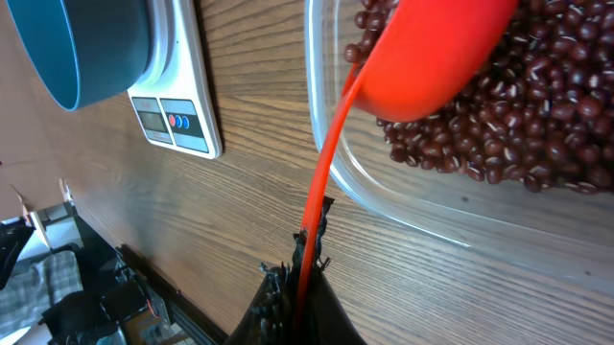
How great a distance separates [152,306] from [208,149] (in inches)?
18.16

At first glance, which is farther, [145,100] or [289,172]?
[145,100]

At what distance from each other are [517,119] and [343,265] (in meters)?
0.177

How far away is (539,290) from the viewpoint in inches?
6.49

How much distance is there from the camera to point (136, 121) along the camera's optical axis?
0.444 m

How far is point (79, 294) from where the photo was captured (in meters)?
0.535

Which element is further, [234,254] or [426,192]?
[234,254]

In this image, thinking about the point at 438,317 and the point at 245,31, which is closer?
the point at 438,317

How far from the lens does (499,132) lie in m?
0.123

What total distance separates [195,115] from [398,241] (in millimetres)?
214

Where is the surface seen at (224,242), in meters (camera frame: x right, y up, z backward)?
(-0.098, -0.089, -0.385)

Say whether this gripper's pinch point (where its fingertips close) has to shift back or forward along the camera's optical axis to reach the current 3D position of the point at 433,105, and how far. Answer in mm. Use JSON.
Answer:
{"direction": "forward", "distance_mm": 20}

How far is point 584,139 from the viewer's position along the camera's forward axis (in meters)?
0.108

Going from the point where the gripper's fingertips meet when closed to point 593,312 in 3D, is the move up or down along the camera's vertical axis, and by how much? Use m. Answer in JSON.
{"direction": "down", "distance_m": 0.035}

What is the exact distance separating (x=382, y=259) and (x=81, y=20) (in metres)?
0.266

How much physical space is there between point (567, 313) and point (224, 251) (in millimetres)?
333

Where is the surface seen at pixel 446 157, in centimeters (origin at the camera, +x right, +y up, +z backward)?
(6.1, 0.6, -13.4)

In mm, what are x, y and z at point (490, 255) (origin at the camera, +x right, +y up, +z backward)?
(106, -48, -176)

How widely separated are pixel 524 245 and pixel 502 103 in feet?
0.281

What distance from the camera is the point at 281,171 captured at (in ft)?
0.890

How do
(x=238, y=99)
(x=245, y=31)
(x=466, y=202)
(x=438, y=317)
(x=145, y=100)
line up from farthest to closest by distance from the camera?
1. (x=145, y=100)
2. (x=238, y=99)
3. (x=245, y=31)
4. (x=438, y=317)
5. (x=466, y=202)

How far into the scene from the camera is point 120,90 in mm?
279

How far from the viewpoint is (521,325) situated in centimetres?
17.7

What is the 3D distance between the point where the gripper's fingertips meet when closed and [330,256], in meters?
0.175

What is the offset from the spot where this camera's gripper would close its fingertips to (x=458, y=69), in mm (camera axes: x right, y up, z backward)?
(53, 70, -11)

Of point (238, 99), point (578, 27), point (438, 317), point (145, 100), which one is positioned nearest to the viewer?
point (578, 27)

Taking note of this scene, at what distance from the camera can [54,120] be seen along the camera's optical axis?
0.793 meters
